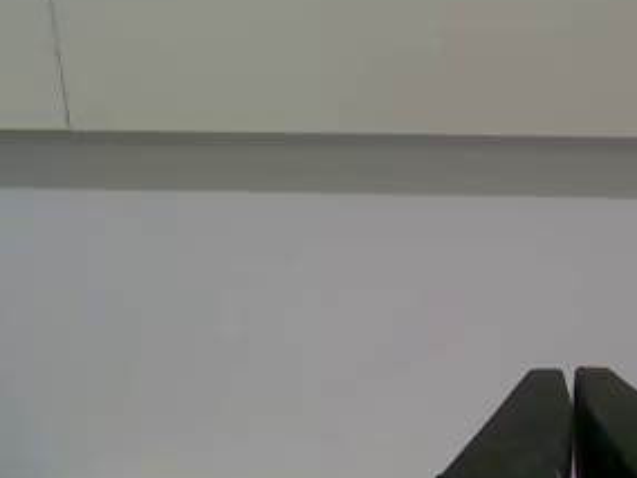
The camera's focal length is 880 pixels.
| which nearer point (265, 59) or point (95, 155) | Point (265, 59) |
